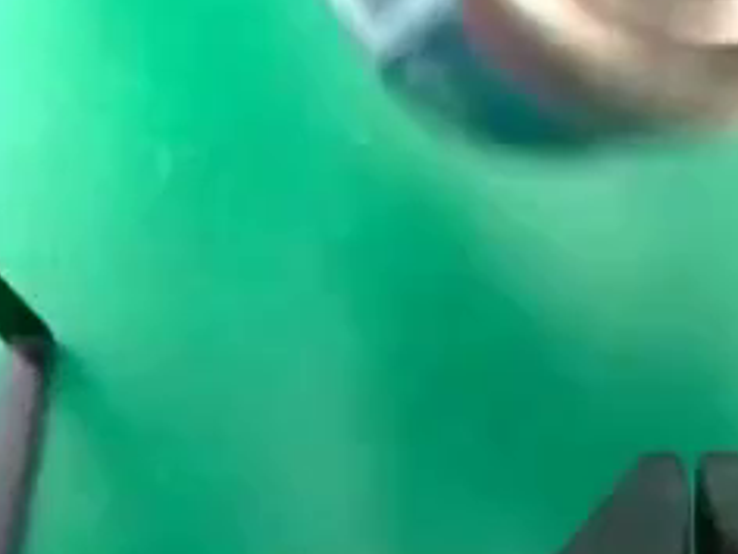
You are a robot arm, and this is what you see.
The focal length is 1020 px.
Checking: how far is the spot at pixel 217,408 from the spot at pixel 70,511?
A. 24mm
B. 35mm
B
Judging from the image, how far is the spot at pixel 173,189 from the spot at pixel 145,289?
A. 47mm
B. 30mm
B
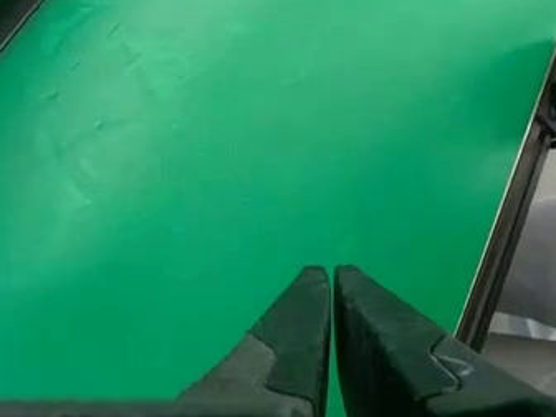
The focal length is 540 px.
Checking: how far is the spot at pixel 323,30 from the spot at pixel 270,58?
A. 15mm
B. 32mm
B
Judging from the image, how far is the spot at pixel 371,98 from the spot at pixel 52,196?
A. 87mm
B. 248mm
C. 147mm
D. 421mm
C
